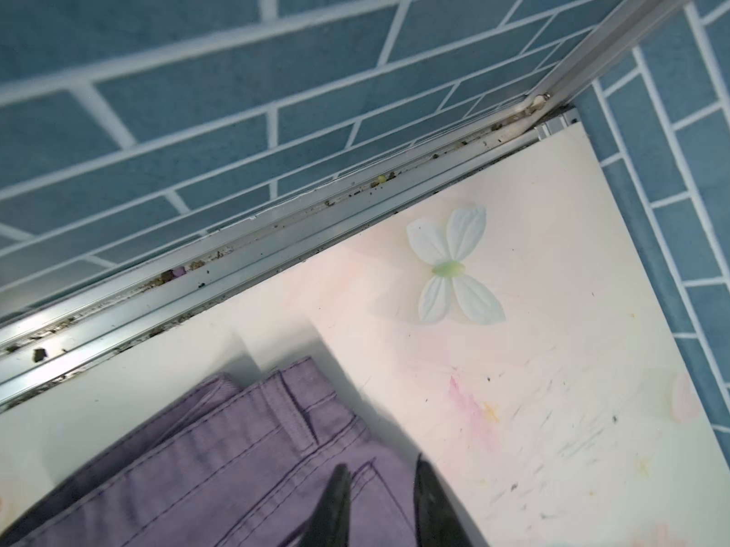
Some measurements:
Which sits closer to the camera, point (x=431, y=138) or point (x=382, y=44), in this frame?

point (x=382, y=44)

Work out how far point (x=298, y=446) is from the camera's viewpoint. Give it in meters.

0.216 m

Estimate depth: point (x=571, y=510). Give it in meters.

0.270 m

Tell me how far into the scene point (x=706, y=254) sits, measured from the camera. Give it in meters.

0.285 m

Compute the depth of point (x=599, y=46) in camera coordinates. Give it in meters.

0.274 m

